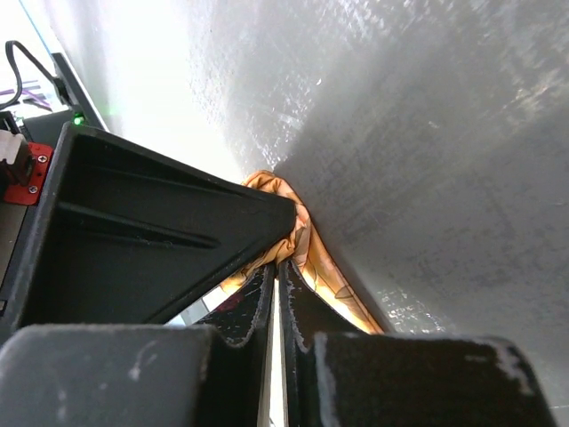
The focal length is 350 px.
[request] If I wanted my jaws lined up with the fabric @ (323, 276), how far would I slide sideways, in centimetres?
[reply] 1.9 to the right
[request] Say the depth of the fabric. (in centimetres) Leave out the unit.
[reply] 14.0
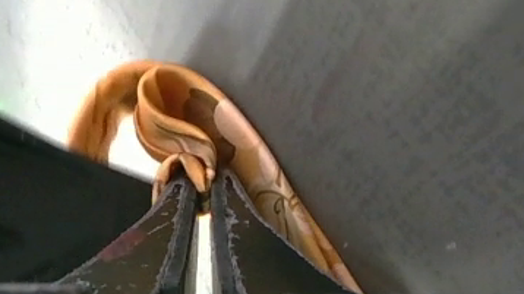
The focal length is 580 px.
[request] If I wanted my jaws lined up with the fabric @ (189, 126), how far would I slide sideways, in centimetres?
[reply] 0.4 to the left
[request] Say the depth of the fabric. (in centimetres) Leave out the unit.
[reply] 14.4
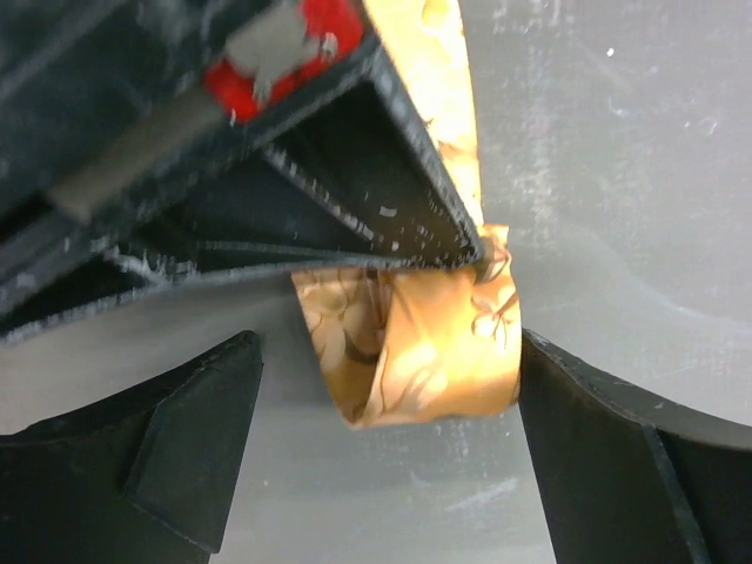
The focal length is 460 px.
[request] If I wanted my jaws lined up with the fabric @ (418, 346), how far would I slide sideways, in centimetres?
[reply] 0.9 to the right
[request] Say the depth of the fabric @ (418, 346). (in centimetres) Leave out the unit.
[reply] 12.3
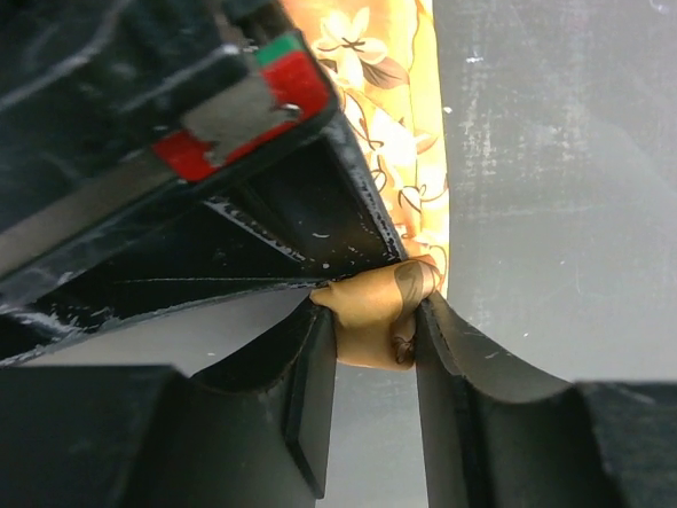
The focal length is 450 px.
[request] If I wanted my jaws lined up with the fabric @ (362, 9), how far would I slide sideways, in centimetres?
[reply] 0.4 to the left
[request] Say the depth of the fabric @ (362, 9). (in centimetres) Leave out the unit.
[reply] 12.8
